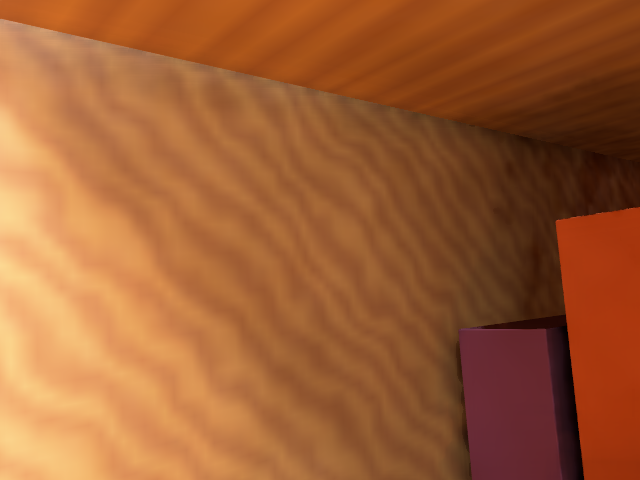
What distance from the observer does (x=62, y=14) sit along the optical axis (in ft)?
1.310

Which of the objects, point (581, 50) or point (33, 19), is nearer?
point (33, 19)

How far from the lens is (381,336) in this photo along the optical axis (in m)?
0.620

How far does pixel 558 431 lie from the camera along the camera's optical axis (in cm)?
53.2

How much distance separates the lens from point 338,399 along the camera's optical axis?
572mm

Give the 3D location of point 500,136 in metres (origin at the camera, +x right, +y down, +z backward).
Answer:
(0.255, -0.146, -0.813)

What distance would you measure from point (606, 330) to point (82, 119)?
1.533ft

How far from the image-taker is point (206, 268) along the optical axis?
499mm

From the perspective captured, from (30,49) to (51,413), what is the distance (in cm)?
26.7

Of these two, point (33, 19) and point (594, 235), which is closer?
point (33, 19)

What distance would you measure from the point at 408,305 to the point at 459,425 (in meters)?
0.162

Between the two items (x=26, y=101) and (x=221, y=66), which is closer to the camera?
(x=26, y=101)

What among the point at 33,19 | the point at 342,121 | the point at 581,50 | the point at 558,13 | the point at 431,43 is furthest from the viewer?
the point at 342,121

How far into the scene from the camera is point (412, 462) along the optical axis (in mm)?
626

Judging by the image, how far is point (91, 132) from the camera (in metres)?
0.451

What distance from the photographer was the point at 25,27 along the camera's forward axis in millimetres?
430

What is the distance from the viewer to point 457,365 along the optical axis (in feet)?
2.275

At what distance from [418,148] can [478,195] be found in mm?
123

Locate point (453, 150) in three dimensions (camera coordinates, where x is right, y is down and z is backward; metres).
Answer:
(0.172, -0.115, -0.741)

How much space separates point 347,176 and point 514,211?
31.4cm

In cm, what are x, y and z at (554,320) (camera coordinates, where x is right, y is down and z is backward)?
(26.5, 9.1, -65.1)

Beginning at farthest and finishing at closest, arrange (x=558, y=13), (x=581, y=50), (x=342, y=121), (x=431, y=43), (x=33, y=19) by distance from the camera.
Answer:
1. (x=342, y=121)
2. (x=581, y=50)
3. (x=431, y=43)
4. (x=558, y=13)
5. (x=33, y=19)

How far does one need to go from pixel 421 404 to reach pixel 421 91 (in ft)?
1.124
